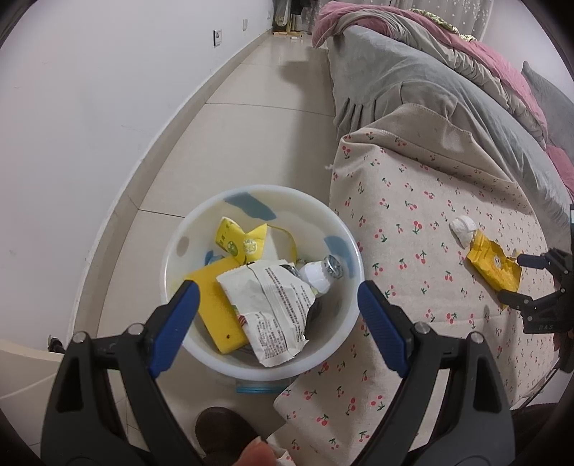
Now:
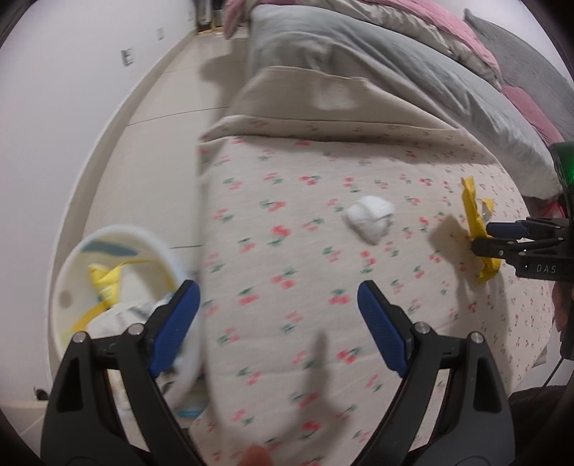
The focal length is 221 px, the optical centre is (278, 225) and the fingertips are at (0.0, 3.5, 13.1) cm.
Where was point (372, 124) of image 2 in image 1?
[467, 166]
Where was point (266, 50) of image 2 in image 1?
[412, 88]
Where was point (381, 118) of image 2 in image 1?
[473, 163]
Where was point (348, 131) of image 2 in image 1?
[450, 166]
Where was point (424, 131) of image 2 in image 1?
[494, 179]
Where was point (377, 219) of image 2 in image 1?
[469, 231]
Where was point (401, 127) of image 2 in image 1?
[482, 173]
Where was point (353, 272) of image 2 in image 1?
[454, 262]
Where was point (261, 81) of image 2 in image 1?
[407, 112]
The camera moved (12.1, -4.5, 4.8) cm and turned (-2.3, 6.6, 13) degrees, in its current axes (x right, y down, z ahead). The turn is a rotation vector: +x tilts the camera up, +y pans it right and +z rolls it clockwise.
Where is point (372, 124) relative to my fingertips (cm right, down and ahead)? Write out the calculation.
Match in image 1: (467, 166)
Lens distortion: too large to triangulate
Depth by eye ≈ 20.4 cm
Right of the camera ≈ 10.2 cm
Down from the camera ≈ -10.9 cm
From the fingertips = (right, down, depth) - fingertips = (10.2, -10.9, 20.4) - (0.0, 3.5, 13.1) = (10.2, -14.4, 7.3) cm
Would closing now pinch that exact spot? no
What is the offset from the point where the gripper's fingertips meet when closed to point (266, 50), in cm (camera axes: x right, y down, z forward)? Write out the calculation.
Match in image 1: (412, 88)
Lens distortion: too large to triangulate
Depth by eye ≈ 17.4 cm
Right of the camera ≈ -1.2 cm
Down from the camera ≈ -18.1 cm
From the fingertips = (right, down, depth) - fingertips = (-1.2, -18.1, 17.4) - (0.0, 3.5, 13.1) = (-1.2, -21.6, 4.3) cm
Would closing now pinch that exact spot? no
